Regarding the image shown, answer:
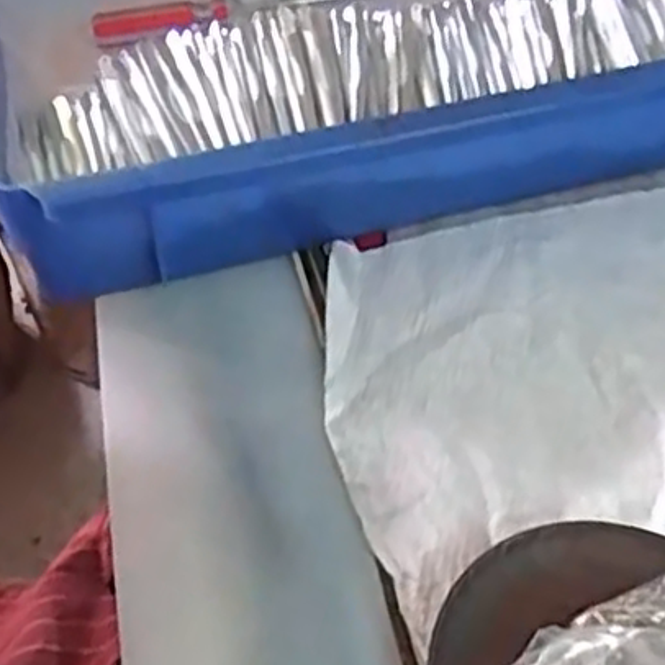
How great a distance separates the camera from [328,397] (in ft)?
1.27

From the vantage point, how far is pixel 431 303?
0.43 meters

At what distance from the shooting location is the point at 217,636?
1.086 ft

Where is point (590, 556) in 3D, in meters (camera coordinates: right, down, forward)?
(0.086, 0.074, 0.335)

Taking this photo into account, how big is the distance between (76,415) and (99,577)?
76.8 centimetres

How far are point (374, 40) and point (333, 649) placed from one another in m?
0.30

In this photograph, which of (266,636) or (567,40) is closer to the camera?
(266,636)

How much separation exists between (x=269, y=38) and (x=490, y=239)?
5.72 inches

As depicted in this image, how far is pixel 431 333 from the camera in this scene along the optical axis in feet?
1.37

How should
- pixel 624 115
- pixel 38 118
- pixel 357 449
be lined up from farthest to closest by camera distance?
pixel 38 118 → pixel 624 115 → pixel 357 449

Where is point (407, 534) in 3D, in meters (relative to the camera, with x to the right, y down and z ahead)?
(0.026, 0.072, 0.355)

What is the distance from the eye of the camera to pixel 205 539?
13.91 inches

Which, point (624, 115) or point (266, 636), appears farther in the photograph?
point (624, 115)

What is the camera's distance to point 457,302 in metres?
0.43

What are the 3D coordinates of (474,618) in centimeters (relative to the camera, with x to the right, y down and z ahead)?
(4.6, 9.3, 32.7)

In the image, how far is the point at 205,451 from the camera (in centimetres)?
37.7

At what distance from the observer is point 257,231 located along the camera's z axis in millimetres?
427

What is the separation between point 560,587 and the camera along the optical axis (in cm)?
32.9

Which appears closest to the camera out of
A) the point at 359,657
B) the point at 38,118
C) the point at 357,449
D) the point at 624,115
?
the point at 359,657

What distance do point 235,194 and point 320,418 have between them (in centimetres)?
9.6

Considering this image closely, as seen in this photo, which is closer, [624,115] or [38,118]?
[624,115]

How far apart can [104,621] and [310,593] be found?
0.11 m

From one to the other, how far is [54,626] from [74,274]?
14.1 cm
